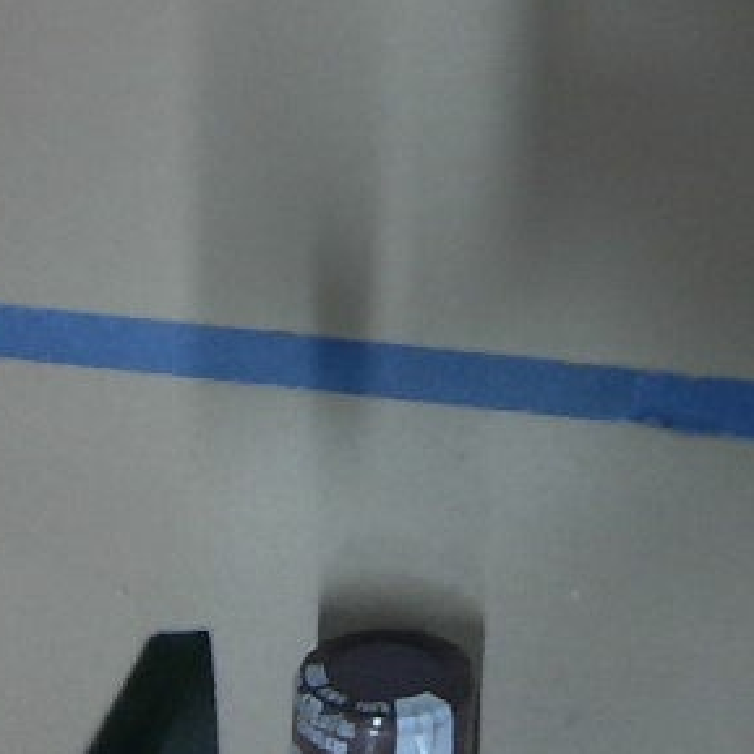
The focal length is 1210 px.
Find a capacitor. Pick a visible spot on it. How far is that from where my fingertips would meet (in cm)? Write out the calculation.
Where the fingertips would meet: at (564, 657), depth ≈ 16.0 cm
Capacitor: at (387, 700), depth ≈ 18.8 cm
Ahead = object depth − fingertip depth = 18.8 − 16.0 = 2.8 cm
Right of the fingertips ≈ -2.6 cm
Down from the fingertips ≈ 1.7 cm
Total distance = √(ahead² + right² + down²) = √(2.8² + (-2.6)² + 1.7²) = 4.2 cm
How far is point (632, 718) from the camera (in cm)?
20.9
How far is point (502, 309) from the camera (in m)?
0.202
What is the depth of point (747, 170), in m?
0.194
